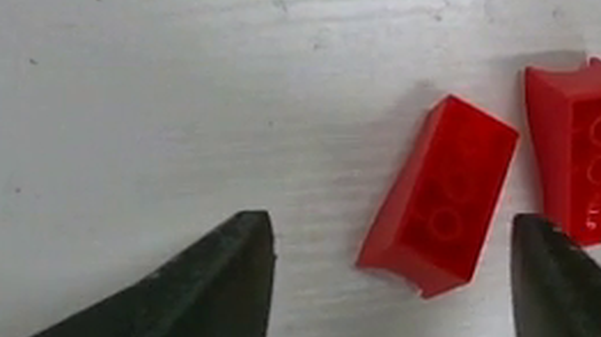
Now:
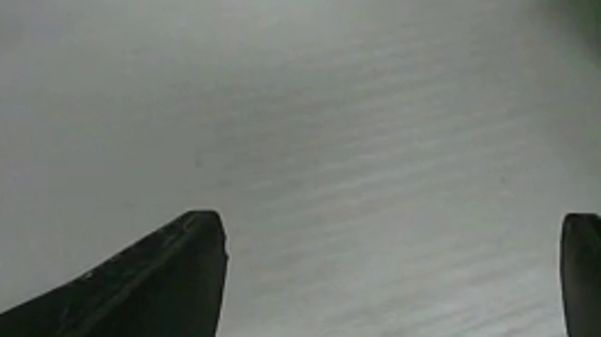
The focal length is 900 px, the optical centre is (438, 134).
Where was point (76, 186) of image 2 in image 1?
hidden
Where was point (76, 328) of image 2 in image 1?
on the gripper
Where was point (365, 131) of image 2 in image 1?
hidden
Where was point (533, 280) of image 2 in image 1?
out of view
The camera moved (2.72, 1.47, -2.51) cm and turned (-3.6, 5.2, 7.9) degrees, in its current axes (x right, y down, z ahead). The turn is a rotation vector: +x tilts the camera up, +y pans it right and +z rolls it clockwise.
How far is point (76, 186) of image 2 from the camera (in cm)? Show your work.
Match in image 1: hidden, so can't triangulate
Depth by eye ≈ 18.6 cm
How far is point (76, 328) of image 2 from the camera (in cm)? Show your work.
Match in image 1: it moves with the camera, so can't triangulate
Depth by eye ≈ 9.3 cm
